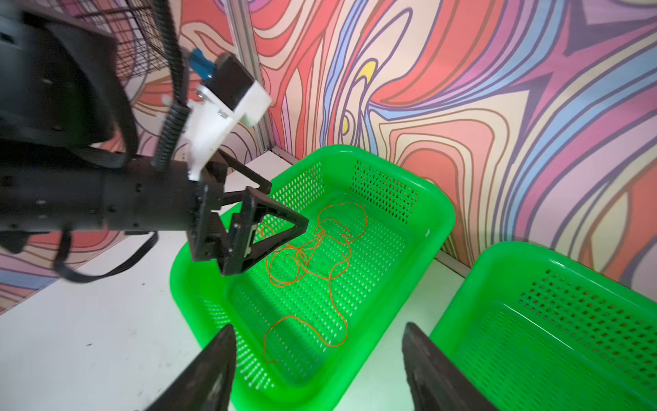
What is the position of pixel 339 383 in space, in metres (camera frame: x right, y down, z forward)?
(0.023, 0.156, 0.213)

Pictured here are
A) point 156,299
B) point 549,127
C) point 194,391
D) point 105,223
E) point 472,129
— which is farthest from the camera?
point 156,299

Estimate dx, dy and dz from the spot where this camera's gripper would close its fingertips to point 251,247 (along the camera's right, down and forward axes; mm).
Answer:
(-52, -17, 96)

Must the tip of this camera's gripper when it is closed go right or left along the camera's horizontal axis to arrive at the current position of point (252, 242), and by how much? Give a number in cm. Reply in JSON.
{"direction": "left", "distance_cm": 5.0}

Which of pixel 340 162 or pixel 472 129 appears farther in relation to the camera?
pixel 340 162

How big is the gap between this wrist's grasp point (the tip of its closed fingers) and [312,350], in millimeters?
259

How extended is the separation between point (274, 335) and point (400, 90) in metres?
0.383

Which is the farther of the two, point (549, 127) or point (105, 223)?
point (549, 127)

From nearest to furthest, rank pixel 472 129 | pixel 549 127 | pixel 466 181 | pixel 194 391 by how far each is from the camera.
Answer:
pixel 194 391
pixel 549 127
pixel 472 129
pixel 466 181

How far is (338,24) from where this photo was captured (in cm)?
35.9

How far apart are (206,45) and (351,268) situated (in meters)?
0.502

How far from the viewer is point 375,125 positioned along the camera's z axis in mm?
404

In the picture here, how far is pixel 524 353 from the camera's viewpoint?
29.7 centimetres

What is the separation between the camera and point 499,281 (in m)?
0.315

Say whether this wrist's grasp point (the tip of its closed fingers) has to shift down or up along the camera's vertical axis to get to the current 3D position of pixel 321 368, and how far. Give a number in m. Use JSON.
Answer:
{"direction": "down", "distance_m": 0.149}

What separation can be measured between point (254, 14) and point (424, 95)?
38.5 centimetres

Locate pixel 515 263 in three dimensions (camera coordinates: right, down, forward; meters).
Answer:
(0.261, 0.072, 0.299)

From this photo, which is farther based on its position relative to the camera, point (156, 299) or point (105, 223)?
point (156, 299)

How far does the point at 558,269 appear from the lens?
280mm

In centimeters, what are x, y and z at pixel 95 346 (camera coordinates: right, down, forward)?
(-32.4, 19.7, 33.9)

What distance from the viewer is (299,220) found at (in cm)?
21.9

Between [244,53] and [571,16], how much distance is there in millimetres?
521

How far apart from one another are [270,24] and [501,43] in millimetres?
396

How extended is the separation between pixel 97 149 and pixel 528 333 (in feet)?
1.648

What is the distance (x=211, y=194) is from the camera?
0.170 metres

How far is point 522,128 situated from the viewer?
26.6cm

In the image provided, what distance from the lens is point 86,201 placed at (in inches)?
5.87
